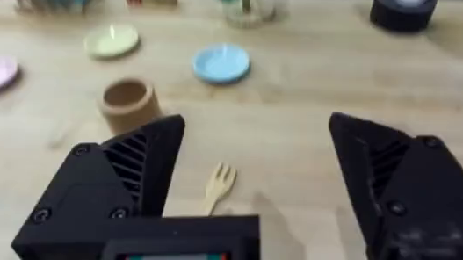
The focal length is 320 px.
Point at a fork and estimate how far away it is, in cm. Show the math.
Position in the image: (221, 180)
Edge pixels: (206, 184), (225, 194)
Size in pixels = √((225 − 206)² + (194 − 184)²) = 21 px
True size ≈ 2.2 cm
Depth = focal length × true size ÷ size in pixels = 320 × 2.2 ÷ 21 = 33.5 cm
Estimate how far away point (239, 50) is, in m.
0.47
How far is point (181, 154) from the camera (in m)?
0.35
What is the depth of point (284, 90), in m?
0.42
